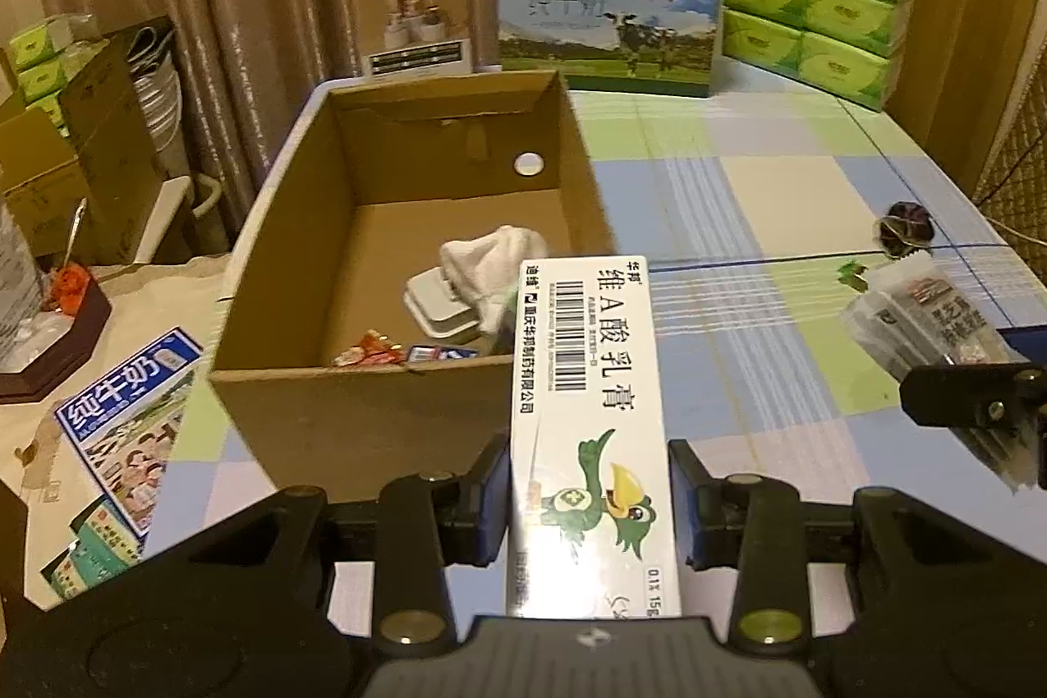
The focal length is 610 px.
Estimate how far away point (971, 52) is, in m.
0.910
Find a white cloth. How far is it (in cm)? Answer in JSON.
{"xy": [487, 262], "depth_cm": 42.0}
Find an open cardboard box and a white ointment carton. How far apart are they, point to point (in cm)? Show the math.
Open cardboard box: at (413, 393), depth ≈ 27.5 cm
White ointment carton: at (590, 406), depth ≈ 15.1 cm
Gap across the image ≈ 8.4 cm
Depth gap = 27.5 - 15.1 = 12.4 cm
Distance = √(gap across the image² + depth gap²) = √(8.4² + 12.4²) = 15.0 cm
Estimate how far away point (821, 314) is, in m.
0.487
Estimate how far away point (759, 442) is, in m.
0.394
